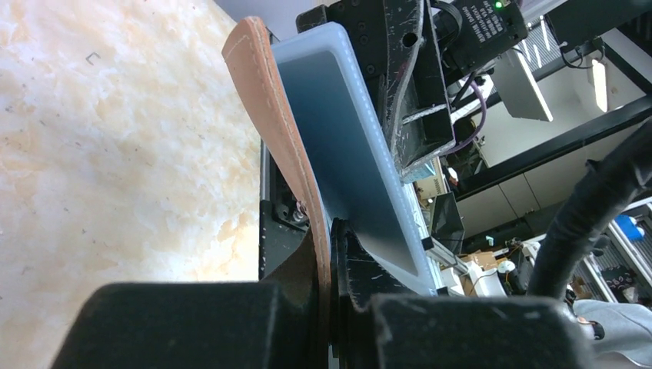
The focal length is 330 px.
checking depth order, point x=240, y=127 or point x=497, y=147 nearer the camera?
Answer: Should be point x=240, y=127.
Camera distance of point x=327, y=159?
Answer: It's roughly 13.6 cm from the lens.
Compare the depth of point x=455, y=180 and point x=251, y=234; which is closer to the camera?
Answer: Should be point x=251, y=234.
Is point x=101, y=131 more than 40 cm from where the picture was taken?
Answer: nope
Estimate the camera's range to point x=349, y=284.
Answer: It's about 8.1 cm away.
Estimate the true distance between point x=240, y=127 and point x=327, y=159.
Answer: Straight line: 31.2 cm.
